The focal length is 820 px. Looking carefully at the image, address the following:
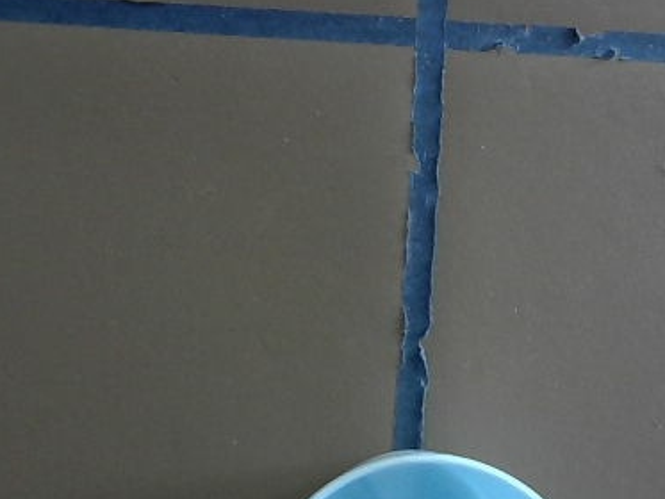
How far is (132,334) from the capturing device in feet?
0.874

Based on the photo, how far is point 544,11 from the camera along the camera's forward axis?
0.273 metres

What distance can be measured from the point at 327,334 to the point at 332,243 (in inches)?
1.16

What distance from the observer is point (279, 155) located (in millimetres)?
271

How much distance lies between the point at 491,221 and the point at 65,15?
0.508 feet

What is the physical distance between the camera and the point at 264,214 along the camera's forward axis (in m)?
0.269

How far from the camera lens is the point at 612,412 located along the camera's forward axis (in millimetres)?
258

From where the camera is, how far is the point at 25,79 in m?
0.276

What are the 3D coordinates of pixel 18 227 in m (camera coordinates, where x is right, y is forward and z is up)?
(-0.100, 0.271, 0.007)

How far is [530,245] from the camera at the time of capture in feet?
0.869

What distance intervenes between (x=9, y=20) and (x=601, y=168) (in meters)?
0.200

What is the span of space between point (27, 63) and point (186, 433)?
5.15 inches

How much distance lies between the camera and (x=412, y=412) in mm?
260

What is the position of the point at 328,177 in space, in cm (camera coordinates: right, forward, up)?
(-0.1, 26.9, 2.3)

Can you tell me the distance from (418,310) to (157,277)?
0.276 ft

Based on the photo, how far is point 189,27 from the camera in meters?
0.276

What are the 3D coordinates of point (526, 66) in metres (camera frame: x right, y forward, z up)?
(0.064, 0.271, 0.060)

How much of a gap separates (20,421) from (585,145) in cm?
20.2
